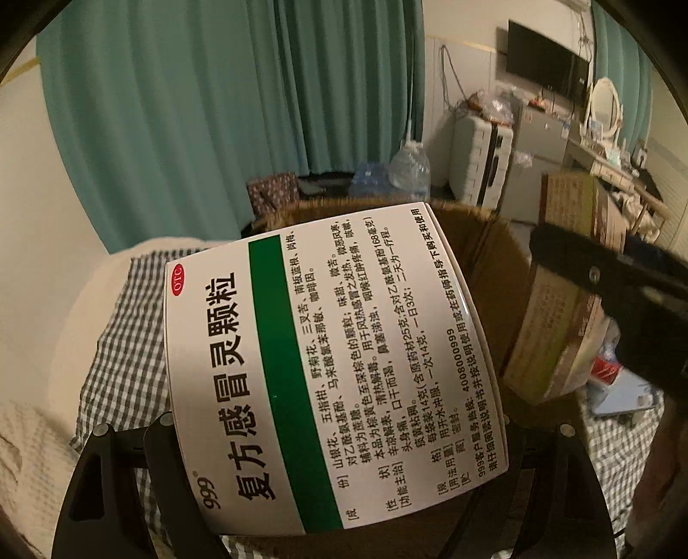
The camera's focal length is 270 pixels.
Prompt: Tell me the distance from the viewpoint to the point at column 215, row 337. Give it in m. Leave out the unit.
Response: 0.06

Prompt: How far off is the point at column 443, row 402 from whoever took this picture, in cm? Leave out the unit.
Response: 5

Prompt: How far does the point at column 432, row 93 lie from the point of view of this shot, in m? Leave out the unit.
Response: 1.26

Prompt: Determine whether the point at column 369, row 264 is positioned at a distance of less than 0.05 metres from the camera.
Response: No.

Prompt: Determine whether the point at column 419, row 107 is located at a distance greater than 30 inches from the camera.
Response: Yes.

